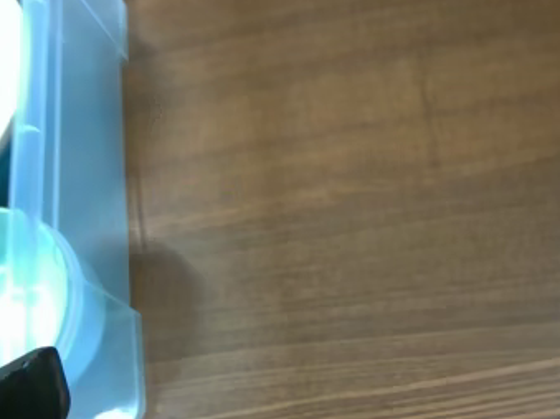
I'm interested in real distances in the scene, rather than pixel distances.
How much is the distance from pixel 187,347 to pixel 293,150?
Looks like 143 mm.

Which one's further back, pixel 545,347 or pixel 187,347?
Looks like pixel 187,347.

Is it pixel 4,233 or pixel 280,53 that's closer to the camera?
Going with pixel 4,233.

